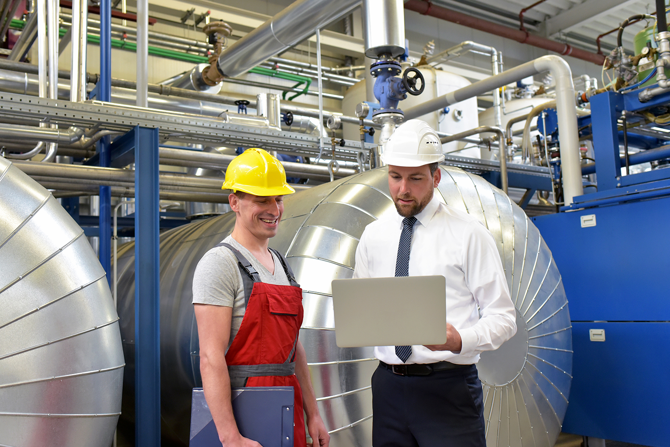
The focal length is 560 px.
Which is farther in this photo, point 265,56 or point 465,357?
point 265,56

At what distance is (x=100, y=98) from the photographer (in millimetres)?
3898

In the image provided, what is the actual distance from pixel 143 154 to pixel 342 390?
6.13ft

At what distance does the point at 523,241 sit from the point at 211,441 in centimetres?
183

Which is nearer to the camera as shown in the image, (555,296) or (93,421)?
(93,421)

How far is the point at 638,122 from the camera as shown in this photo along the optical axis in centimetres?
459

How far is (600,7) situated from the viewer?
9234 mm

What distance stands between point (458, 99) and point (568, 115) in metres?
1.46

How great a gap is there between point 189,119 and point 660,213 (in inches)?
117

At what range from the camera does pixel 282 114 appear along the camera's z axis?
692 centimetres

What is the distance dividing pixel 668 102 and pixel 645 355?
171 centimetres

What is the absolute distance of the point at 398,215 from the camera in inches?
77.1

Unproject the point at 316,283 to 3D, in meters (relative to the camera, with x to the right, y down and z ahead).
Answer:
(-0.08, 0.26, 2.38)

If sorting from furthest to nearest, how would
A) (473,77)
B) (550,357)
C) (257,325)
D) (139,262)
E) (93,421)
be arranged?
(473,77), (139,262), (550,357), (93,421), (257,325)

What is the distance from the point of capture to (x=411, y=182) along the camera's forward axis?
179cm

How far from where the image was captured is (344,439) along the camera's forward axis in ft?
7.57

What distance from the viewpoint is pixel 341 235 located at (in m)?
2.50

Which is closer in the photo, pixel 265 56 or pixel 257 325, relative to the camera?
pixel 257 325

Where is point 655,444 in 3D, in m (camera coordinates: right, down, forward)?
(1.95, 1.35, 3.42)

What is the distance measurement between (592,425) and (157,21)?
6.80m

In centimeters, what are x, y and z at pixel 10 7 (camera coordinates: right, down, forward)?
(-314, -209, 543)

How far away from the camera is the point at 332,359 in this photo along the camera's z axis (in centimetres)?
230

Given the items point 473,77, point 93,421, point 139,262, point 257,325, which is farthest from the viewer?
point 473,77
